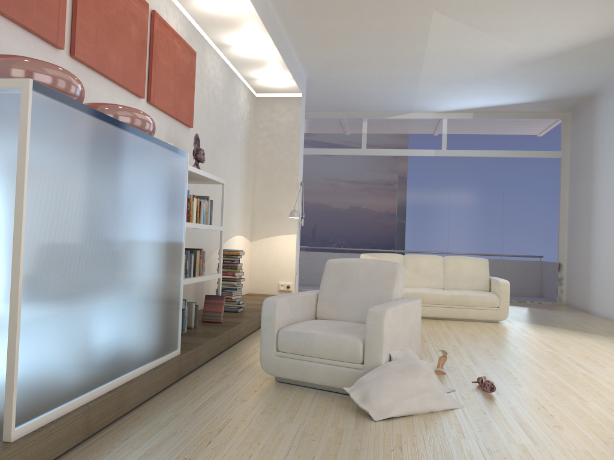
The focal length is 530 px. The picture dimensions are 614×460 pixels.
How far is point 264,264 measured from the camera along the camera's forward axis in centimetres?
808

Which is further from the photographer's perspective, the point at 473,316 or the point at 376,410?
the point at 473,316

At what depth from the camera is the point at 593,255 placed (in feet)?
28.2

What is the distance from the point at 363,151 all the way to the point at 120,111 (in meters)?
7.76

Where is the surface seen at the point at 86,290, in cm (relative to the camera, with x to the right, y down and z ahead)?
(-103, 28, 249)

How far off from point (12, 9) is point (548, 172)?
9401 millimetres

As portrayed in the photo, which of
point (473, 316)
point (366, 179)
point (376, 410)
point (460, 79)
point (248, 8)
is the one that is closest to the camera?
point (376, 410)

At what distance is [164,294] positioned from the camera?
337cm

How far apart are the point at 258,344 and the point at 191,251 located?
43.4 inches

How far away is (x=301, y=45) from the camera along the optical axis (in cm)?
706

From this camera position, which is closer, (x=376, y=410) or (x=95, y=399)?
(x=95, y=399)

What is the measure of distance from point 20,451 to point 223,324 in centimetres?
299

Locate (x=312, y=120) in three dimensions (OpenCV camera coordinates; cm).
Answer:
(12, -226, 1093)

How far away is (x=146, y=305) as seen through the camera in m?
3.12

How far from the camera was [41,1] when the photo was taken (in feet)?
10.1

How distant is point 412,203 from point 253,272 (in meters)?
3.81

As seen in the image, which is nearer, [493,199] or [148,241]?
[148,241]

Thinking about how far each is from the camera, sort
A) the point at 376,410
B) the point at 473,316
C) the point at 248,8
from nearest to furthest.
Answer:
the point at 376,410 < the point at 248,8 < the point at 473,316

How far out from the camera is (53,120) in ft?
7.23

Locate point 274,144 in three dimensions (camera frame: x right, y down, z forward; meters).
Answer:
(-0.50, -1.31, 8.11)

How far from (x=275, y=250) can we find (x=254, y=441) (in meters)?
5.56

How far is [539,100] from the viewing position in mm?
9210

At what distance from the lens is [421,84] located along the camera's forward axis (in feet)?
28.0
